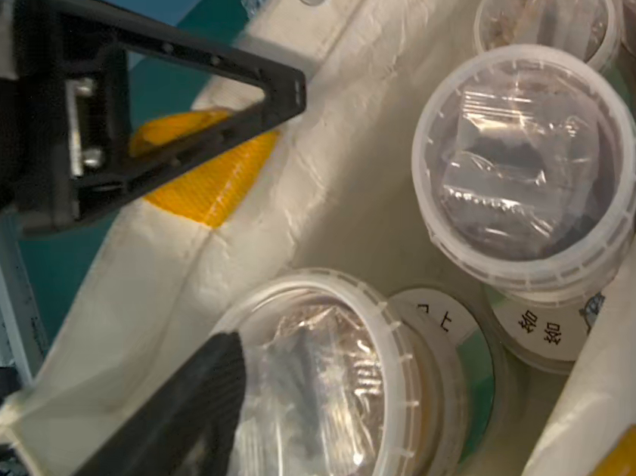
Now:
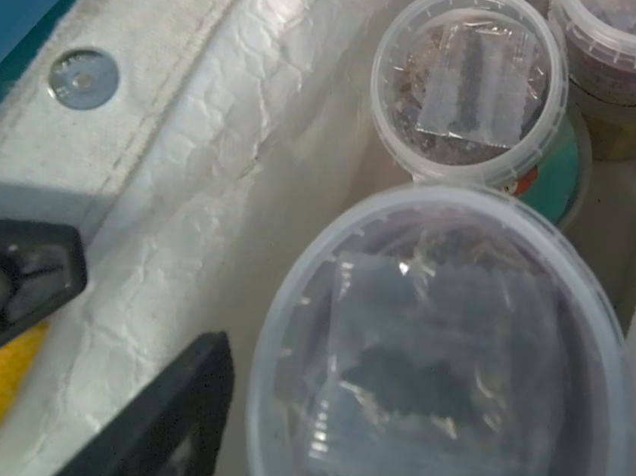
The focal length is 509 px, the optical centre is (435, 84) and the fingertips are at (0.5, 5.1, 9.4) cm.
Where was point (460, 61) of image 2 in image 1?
[540, 17]
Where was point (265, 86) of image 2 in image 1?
[406, 13]
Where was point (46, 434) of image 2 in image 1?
[264, 212]
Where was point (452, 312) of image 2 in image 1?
[533, 119]
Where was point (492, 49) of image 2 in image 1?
[565, 8]
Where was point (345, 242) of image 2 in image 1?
[466, 81]
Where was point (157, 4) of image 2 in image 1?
out of view
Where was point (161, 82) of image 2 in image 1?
out of view
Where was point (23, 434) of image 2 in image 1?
[253, 206]
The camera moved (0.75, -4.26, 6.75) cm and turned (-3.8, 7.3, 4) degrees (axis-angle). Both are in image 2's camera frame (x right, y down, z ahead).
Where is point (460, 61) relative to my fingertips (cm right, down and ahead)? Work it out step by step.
Match in image 1: (540, 17)
Lens distortion: small
Without the rotation = (540, 17) rotated by (3.8, -7.3, -4) degrees = (469, -21)
Shift in y = -21 - 61 = -82 px
Pixels from centre = -21 - 84 = -105 px
Depth = (focal length × move down - pixels from centre × move ahead) / shift = (509 × (-4.26) - (-105) × 6.75) / (-82) = (-2168.34 - (-708.75)) / (-82) = -1459.59 / (-82) = 17.8 cm
Right of the camera = (x - centre x) × depth / focal length = (460 - 435) × 17.8 / 509 = 0.9 cm
Down from the camera = (y - centre y) × depth / focal length = (61 - 84) × 17.8 / 509 = -0.8 cm
Offset = (right, down, depth) - fingertips = (0.9, -0.8, 17.8) - (0.5, 5.1, 9.4) = (0.4, -5.9, 8.4) cm
If I closed now, would that point be between the fingertips? no
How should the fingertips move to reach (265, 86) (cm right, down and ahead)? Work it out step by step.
Match in image 1: (406, 13)
Lens distortion: small
Without the rotation = (406, 13) rotated by (3.8, -7.3, -4) degrees = (333, -19)
Shift in y = -19 - 86 = -105 px
Pixels from centre = -19 - 84 = -103 px
Depth = (focal length × move down - pixels from centre × move ahead) / shift = (509 × (-4.26) - (-103) × 6.75) / (-105) = (-2168.34 - (-695.25)) / (-105) = -1473.09 / (-105) = 14.0 cm
Right of the camera = (x - centre x) × depth / focal length = (265 - 435) × 14.0 / 509 = -4.7 cm
Down from the camera = (y - centre y) × depth / focal length = (86 - 84) × 14.0 / 509 = 0.1 cm
Offset = (right, down, depth) - fingertips = (-4.7, 0.1, 14.0) - (0.5, 5.1, 9.4) = (-5.2, -5.0, 4.6) cm
If I closed now, would that point be between the fingertips? no
